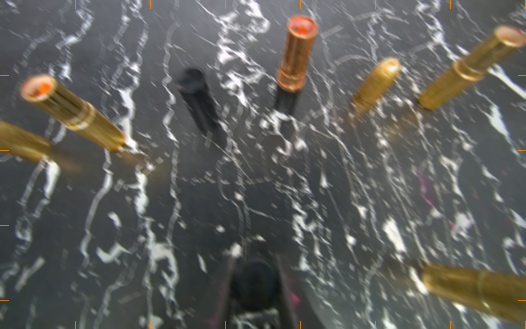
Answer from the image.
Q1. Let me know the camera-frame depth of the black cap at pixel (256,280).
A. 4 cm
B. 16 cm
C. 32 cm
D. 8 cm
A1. D.

